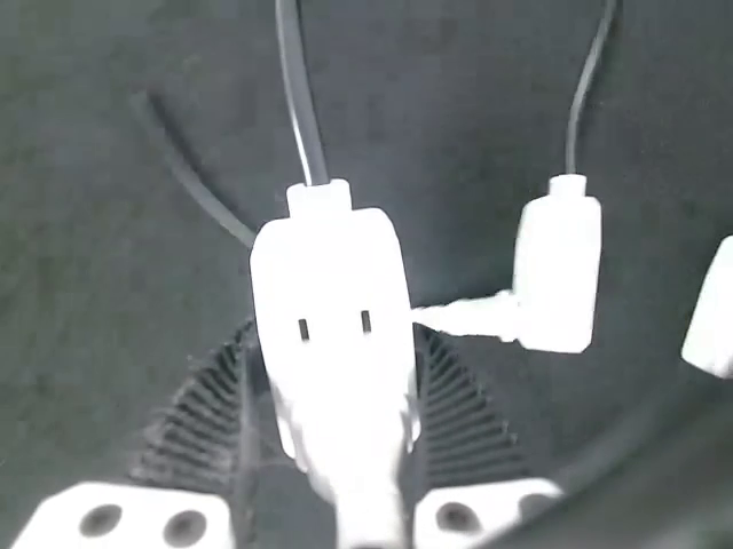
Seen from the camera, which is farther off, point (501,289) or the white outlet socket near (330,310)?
The more distant is point (501,289).

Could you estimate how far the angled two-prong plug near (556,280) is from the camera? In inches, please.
It's 6.7 inches away.

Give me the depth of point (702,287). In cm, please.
It's roughly 19.4 centimeters from the lens.

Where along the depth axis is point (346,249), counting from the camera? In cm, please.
About 11.2 centimeters from the camera.

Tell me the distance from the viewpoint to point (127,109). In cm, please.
18.2 centimeters or so.

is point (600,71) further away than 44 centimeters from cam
no

